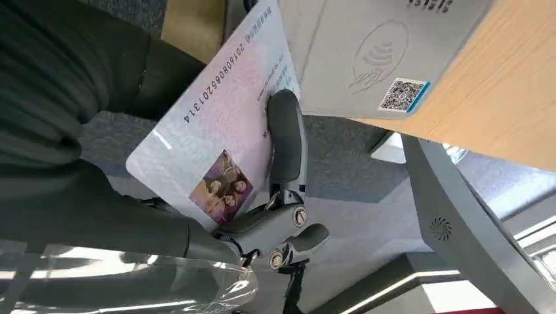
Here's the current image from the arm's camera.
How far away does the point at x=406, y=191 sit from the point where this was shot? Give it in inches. 68.8
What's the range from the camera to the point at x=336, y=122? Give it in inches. 48.0
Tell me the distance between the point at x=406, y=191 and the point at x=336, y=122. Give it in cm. 84.0
